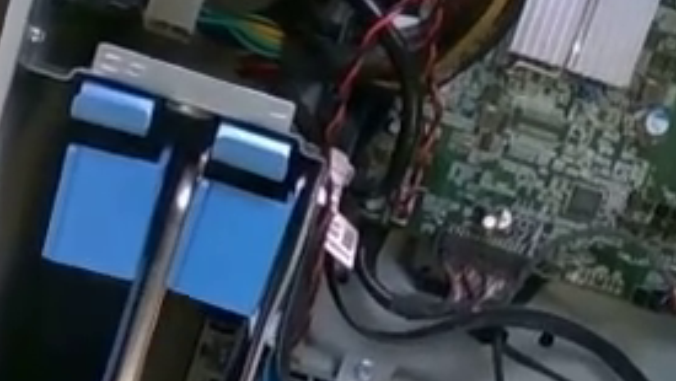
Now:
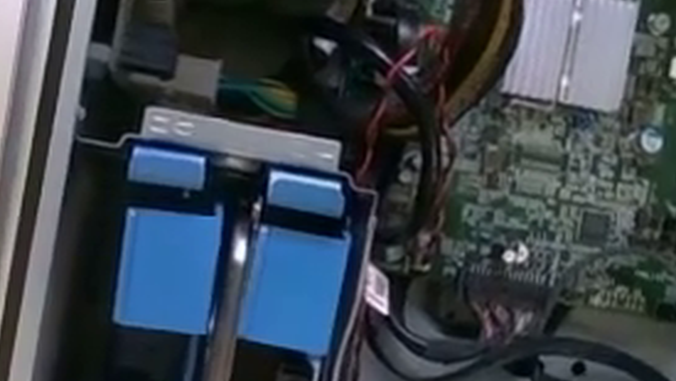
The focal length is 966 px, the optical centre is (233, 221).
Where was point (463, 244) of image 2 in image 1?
[445, 202]
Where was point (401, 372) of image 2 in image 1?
[358, 324]
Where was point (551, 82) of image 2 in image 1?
[562, 47]
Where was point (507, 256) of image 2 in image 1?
[488, 221]
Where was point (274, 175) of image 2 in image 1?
[222, 130]
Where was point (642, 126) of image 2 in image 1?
[651, 105]
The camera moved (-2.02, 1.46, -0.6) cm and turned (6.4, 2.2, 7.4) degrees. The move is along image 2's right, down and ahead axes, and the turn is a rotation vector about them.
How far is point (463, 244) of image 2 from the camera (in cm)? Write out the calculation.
In image 1: (445, 202)
Lens distortion: small
Corrected for the turn = (445, 202) rotated by (-6.4, -2.2, -7.4) degrees = (410, 285)
Parallax in x = 410 - 463 = -53 px
Pixels from centre = 410 - 233 = 177 px
Depth = (focal length · move right - pixels from centre · move ahead) / parallax = (966 · (-2.02) - 177 · (-0.6)) / (-53) = (-1951.32 - (-106.2)) / (-53) = -1845.12 / (-53) = 34.8 cm
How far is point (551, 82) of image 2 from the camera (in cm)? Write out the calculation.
In image 1: (562, 47)
Lens distortion: small
Corrected for the turn = (562, 47) rotated by (-6.4, -2.2, -7.4) degrees = (499, 121)
Parallax in x = 499 - 551 = -52 px
Pixels from centre = 499 - 233 = 266 px
Depth = (focal length · move right - pixels from centre · move ahead) / parallax = (966 · (-2.02) - 266 · (-0.6)) / (-52) = (-1951.32 - (-159.6)) / (-52) = -1791.72 / (-52) = 34.5 cm
